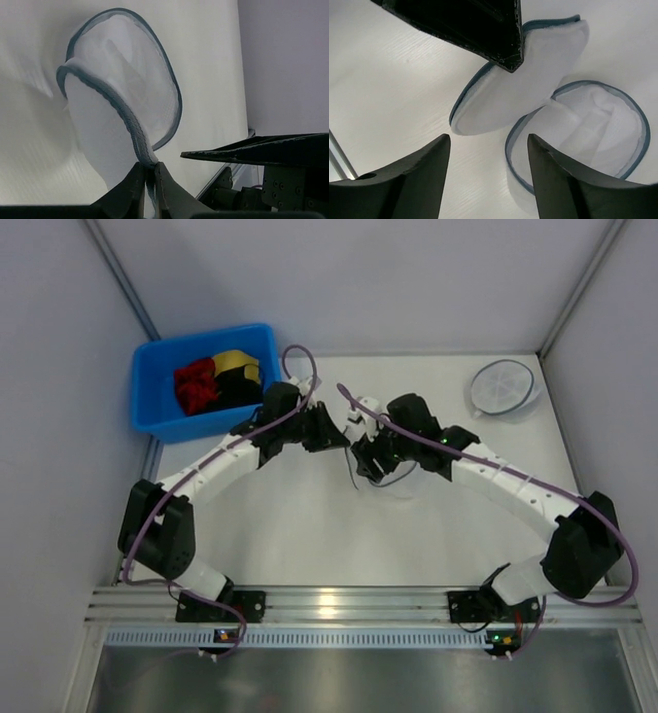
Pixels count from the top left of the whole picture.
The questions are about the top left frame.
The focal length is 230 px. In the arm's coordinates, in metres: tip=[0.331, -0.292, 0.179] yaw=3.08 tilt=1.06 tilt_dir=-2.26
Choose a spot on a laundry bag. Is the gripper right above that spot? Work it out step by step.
Laundry bag: at (128, 86)
Where the gripper would land: (50, 146)
Offset right in the image ≈ 0.115 m
Offset up in the image ≈ 0.081 m
Image right, in the arm's axes = (cos(yaw), sin(yaw)) = (cos(3.08), sin(3.08)) = (-0.998, 0.062)
Image up, in the arm's axes = (-sin(yaw), cos(yaw)) = (-0.062, -0.998)
Move = offset right × image right + offset up × image up = 0.115 × (-0.998, 0.062) + 0.081 × (-0.062, -0.998) = (-0.120, -0.074) m
Goal = tip + move = (0.331, -0.292) + (-0.120, -0.074) = (0.211, -0.366) m
Distance to move = √((-0.120)² + (-0.074)²) = 0.141 m
Lined up (within 0.02 m)? 0.141 ≥ 0.02, so no
